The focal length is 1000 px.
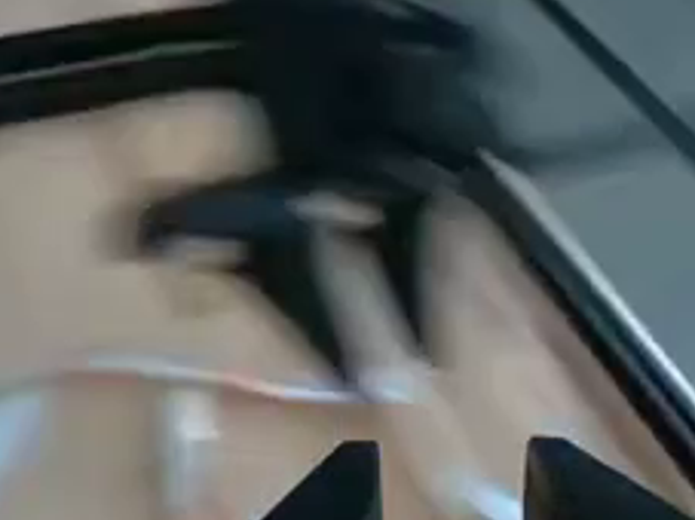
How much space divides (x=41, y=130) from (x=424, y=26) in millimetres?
370

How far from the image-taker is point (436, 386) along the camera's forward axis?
543 mm

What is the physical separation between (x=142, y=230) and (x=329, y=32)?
103mm

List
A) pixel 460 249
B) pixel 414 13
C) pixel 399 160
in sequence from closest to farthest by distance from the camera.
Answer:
pixel 414 13
pixel 399 160
pixel 460 249

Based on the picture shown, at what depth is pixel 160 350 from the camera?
54.4cm

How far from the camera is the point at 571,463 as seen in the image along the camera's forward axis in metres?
0.100

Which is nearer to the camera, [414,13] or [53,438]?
[414,13]

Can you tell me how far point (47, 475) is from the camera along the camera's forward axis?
485mm

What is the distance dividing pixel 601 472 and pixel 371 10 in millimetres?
302

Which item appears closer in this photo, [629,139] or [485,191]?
[485,191]

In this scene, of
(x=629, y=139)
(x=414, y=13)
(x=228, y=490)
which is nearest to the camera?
(x=414, y=13)

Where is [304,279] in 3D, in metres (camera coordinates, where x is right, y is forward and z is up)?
(-0.016, 0.385, -0.008)

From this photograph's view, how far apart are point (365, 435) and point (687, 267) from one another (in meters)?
1.467

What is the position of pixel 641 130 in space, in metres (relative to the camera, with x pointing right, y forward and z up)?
(0.623, 2.121, 0.274)

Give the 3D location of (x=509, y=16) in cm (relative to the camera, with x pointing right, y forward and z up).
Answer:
(38.5, 239.2, 57.2)

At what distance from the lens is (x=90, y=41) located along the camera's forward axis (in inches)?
28.09

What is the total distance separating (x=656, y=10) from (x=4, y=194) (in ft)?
7.113

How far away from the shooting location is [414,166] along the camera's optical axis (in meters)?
0.412

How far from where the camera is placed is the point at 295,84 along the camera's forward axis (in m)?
0.382

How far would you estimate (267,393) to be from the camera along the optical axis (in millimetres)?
528

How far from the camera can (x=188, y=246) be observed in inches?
13.68

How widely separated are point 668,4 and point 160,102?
6.876 feet

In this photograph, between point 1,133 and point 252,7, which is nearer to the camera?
point 252,7
